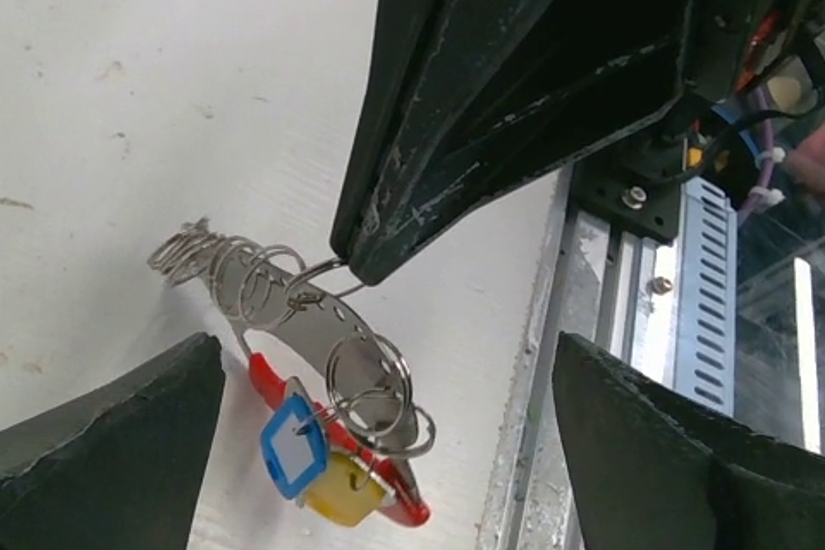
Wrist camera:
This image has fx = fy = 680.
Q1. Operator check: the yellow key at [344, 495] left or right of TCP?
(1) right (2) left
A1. (2) left

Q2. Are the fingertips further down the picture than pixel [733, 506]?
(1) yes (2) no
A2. (2) no

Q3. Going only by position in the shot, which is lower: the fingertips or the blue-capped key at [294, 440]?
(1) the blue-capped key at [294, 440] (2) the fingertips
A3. (1) the blue-capped key at [294, 440]

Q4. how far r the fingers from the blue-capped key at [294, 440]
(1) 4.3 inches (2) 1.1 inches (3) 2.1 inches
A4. (3) 2.1 inches

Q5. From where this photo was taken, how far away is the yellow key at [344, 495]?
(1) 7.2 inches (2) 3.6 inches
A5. (1) 7.2 inches

